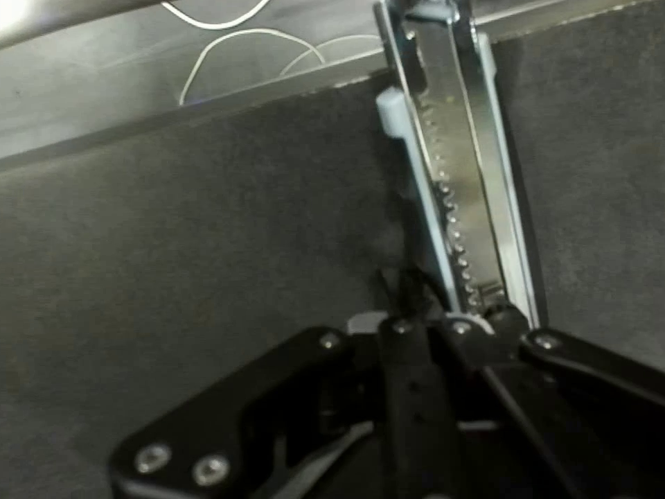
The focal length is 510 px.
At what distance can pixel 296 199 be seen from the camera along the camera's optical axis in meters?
0.161

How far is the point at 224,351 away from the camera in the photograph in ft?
0.606

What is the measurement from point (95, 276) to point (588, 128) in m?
0.164

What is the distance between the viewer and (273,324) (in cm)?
18.2

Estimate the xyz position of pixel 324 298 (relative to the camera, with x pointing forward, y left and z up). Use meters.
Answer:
(0.178, 0.003, -0.017)

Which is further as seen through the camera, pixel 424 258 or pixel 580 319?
pixel 580 319

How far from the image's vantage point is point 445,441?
0.082m

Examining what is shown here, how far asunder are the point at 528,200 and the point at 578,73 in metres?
0.040

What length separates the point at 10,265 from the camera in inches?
6.41

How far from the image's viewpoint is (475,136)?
0.462ft

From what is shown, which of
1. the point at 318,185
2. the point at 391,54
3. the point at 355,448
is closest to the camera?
the point at 355,448

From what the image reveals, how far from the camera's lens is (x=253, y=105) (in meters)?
0.147

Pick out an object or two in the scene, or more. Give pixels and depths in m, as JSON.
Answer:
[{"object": "stapler", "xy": [470, 174], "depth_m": 0.145}]

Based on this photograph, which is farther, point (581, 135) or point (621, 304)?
point (621, 304)

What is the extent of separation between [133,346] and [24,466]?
7.9cm

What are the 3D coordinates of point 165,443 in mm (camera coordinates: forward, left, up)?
(85, 28, -33)

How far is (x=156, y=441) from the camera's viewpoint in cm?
8.5

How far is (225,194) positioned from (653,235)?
14.5 cm
